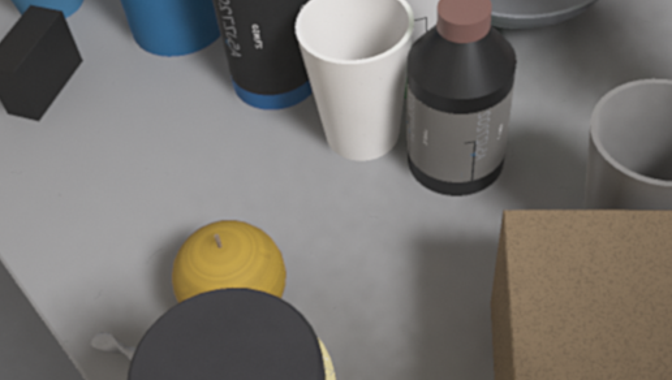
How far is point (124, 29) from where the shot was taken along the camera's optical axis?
698 millimetres

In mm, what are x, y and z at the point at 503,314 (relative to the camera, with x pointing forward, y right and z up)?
(437, 84, -63)

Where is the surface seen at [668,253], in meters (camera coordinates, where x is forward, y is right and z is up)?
(0.420, 0.160, -0.031)

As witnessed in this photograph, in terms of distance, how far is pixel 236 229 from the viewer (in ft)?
1.608

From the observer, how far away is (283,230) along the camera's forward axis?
560mm

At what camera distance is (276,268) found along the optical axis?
489 millimetres

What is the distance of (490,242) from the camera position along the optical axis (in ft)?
1.782

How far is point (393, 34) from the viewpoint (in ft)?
1.842

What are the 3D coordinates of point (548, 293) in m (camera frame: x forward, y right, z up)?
(0.411, 0.101, -0.049)

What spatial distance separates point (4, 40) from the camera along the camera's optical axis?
2.036 feet

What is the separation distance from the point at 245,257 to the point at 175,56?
251mm

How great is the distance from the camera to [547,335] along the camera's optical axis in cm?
39.7

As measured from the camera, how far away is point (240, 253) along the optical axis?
18.84 inches
